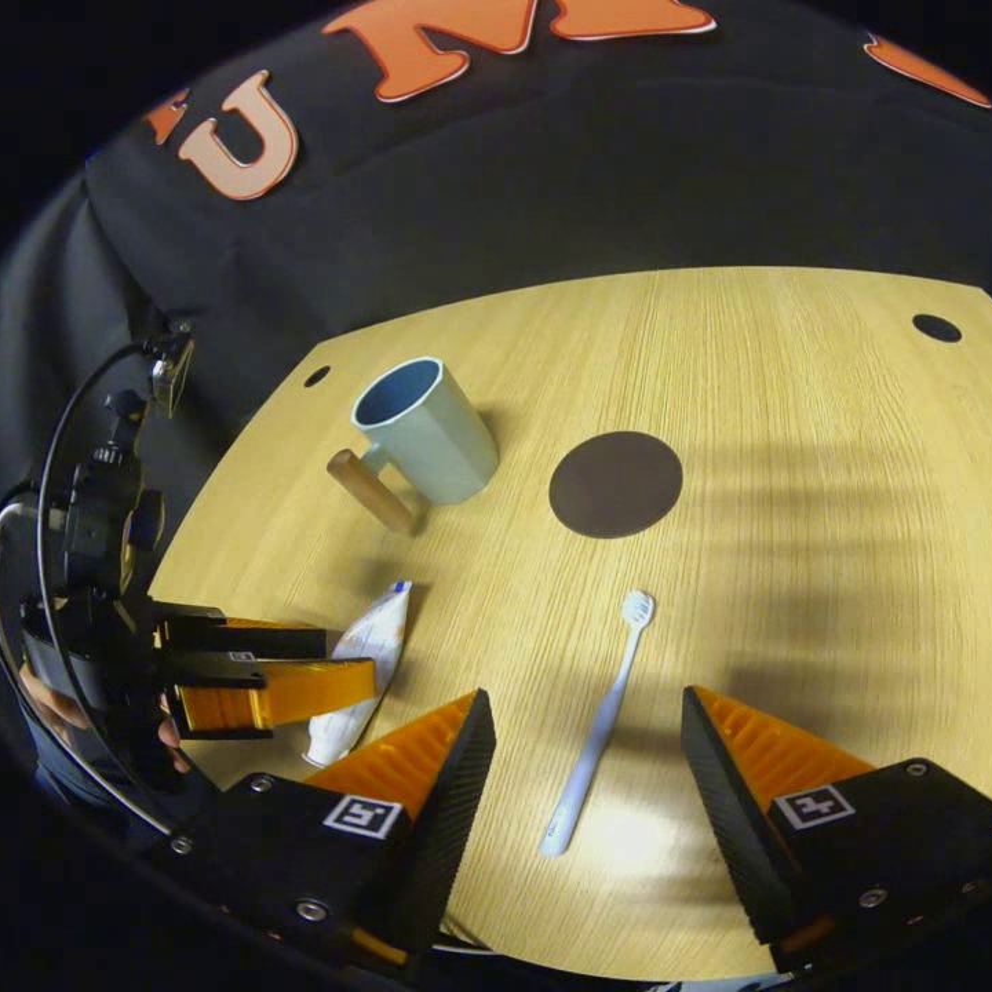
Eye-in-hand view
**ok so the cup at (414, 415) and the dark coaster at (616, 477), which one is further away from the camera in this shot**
the dark coaster

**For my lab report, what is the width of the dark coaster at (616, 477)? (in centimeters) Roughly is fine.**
8 centimeters

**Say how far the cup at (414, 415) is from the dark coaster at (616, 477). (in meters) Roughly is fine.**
0.13 meters

